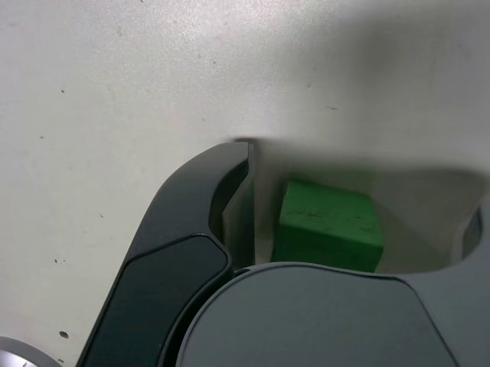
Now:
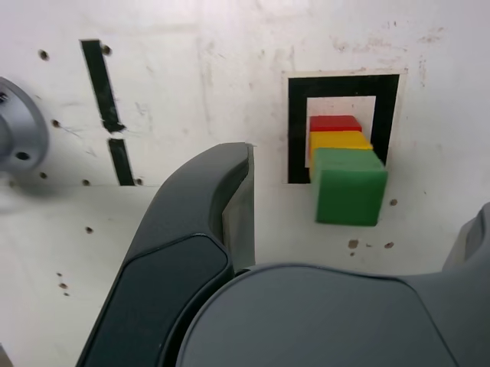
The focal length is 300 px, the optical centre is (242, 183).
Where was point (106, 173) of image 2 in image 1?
out of view
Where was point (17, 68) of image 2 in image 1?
[41, 336]
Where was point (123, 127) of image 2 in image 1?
out of view
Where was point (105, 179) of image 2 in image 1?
out of view
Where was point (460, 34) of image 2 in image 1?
out of view
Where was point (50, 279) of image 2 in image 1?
out of view
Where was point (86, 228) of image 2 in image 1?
out of view
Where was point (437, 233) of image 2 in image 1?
out of view
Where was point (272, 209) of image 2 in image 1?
out of view
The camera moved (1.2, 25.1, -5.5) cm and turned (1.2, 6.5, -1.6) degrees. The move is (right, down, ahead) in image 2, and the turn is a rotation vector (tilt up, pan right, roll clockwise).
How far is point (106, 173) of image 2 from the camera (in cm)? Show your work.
Match in image 1: out of view, so can't triangulate
Estimated depth ≈ 33.6 cm
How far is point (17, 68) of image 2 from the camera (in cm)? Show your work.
Match in image 1: (41, 336)
Lens distortion: small
Corrected for the turn = (41, 336) rotated by (-1.2, -6.5, 1.6) degrees = (-20, 352)
Shift in y = 352 − 68 = 284 px
Pixels from centre = 352 − 183 = 169 px
Depth = (focal length × move down − pixels from centre × move ahead) ÷ shift = (300 × 25.1 − 169 × (-5.5)) ÷ 284 = (7530 − (-929.5)) ÷ 284 = 8459.5 ÷ 284 = 29.8 cm
